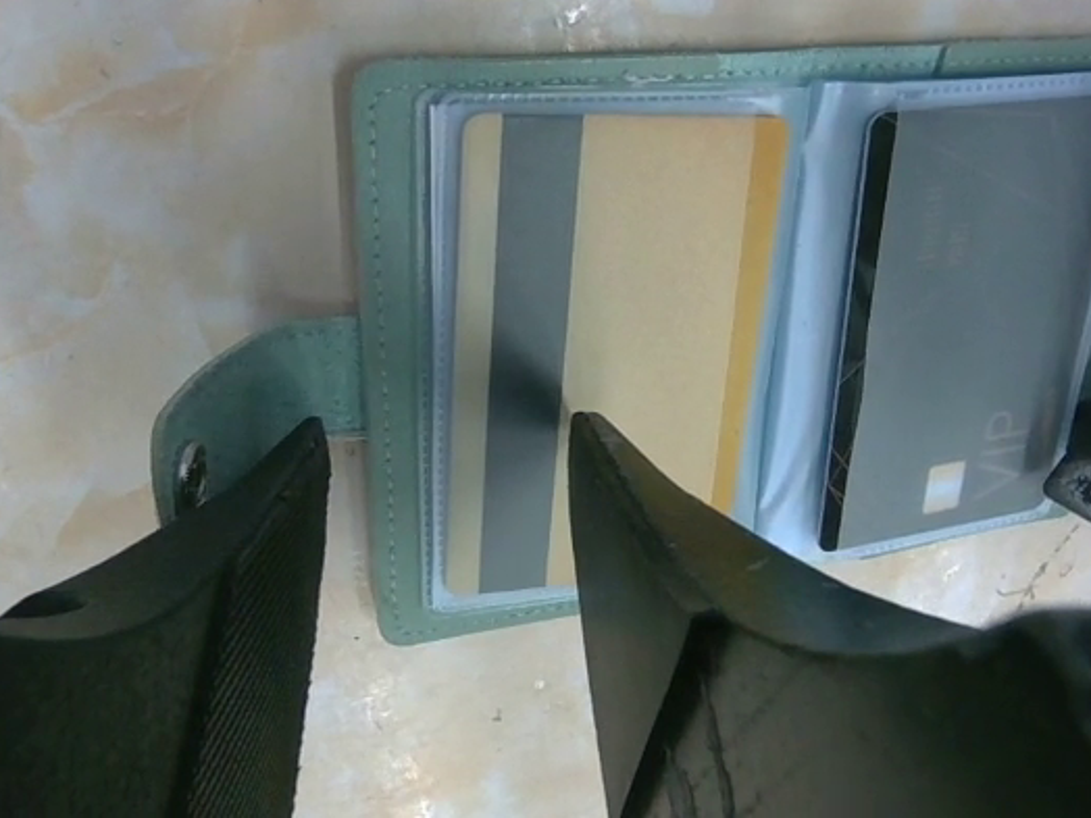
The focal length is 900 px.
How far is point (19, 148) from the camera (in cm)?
12.8
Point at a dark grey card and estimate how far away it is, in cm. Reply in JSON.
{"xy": [987, 177], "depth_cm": 15.8}
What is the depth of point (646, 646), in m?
0.091
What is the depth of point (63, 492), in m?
0.147
